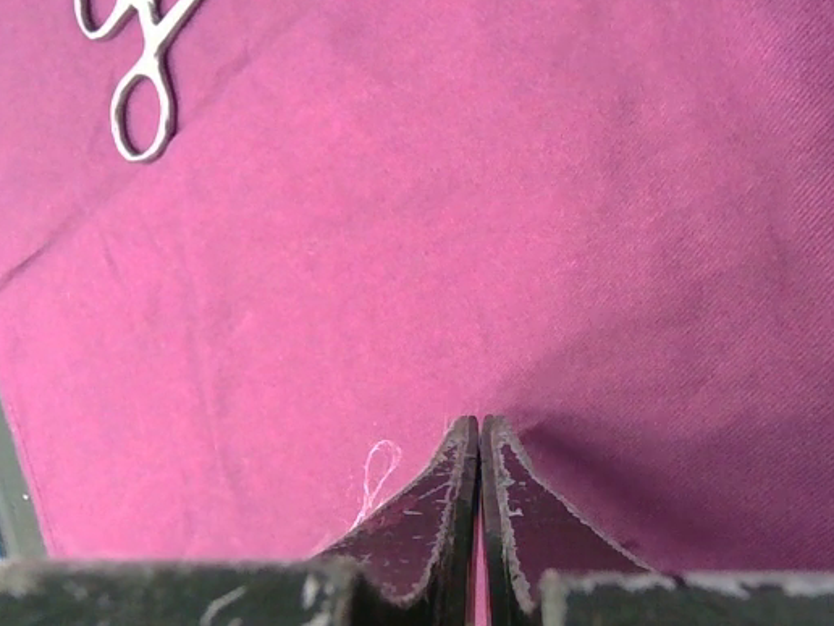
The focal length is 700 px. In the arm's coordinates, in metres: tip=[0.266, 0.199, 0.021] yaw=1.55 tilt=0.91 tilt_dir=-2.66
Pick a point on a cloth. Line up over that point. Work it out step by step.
Cloth: at (673, 201)
Going straight down, the gripper lands at: (495, 430)
Error right in the image ≈ 0.039 m
Error up in the image ≈ 0.048 m
Image right, in the arm's axes = (cos(yaw), sin(yaw)) = (cos(1.55), sin(1.55)) = (0.021, 1.000)
Image up, in the arm's axes = (-sin(yaw), cos(yaw)) = (-1.000, 0.021)
Move = error right * image right + error up * image up = 0.039 * (0.021, 1.000) + 0.048 * (-1.000, 0.021) = (-0.047, 0.040) m
New position = tip + move = (0.266, 0.199) + (-0.047, 0.040) = (0.219, 0.239) m
Length of the move = sqrt((-0.047)^2 + 0.040^2) = 0.062 m
Lined up already (within 0.02 m)? 0.062 >= 0.02, so no
